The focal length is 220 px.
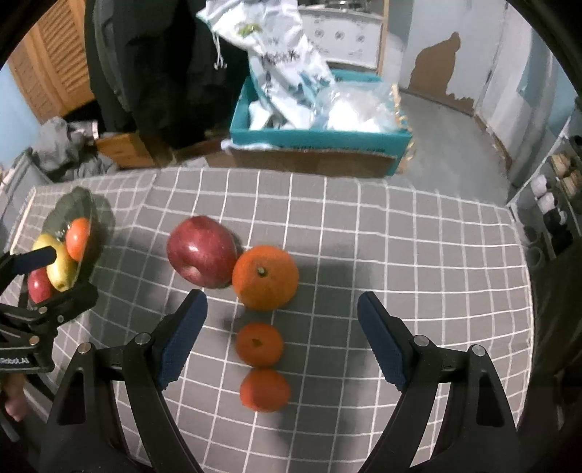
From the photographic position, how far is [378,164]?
1.363 ft

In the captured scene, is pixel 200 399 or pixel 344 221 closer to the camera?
pixel 200 399

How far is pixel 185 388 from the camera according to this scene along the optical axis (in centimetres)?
18.2

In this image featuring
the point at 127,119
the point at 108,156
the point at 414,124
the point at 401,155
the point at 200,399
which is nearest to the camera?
the point at 200,399

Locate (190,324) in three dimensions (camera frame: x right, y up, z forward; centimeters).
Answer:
(-4.0, -3.9, 8.7)

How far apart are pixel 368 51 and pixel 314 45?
0.146 metres

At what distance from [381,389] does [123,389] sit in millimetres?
288

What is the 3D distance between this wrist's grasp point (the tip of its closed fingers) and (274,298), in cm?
6.5

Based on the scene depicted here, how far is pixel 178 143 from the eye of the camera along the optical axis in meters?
0.719

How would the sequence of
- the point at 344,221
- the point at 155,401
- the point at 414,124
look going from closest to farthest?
the point at 155,401 → the point at 344,221 → the point at 414,124

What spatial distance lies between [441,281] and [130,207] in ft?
1.451

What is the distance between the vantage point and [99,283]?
22.8 cm

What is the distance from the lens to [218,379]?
0.625 ft

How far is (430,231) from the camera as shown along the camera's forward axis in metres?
0.242

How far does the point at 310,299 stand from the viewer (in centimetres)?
23.0

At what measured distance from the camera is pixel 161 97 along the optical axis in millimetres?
417

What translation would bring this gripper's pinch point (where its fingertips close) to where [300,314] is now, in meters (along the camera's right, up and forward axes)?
(0.018, -0.046, 0.094)

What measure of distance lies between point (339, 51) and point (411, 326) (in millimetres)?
639

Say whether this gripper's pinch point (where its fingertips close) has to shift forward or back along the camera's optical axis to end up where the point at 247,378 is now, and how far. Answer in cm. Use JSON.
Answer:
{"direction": "forward", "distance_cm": 3.7}

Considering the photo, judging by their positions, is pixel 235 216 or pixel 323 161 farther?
pixel 323 161

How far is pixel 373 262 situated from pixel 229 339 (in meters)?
0.178

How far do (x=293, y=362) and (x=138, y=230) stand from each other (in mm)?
247

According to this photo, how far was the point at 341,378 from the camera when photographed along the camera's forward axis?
0.615ft

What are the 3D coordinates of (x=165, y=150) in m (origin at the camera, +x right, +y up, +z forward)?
(-0.486, 0.356, 0.801)

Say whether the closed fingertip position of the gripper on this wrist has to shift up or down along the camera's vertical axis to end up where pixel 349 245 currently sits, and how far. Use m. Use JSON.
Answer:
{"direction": "up", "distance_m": 0.025}

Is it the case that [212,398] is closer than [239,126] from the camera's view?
Yes

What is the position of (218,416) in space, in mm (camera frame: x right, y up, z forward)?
(-65, -184, 167)
